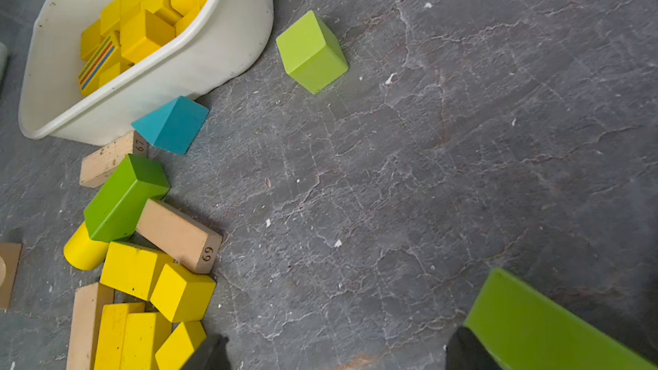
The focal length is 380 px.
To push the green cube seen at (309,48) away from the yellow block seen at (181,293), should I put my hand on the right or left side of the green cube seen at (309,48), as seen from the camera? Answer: Left.
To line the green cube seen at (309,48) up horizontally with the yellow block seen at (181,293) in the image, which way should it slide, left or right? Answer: Left.
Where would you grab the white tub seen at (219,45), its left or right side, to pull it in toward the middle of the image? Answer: Right.
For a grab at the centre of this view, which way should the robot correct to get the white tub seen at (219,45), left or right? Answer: Left.
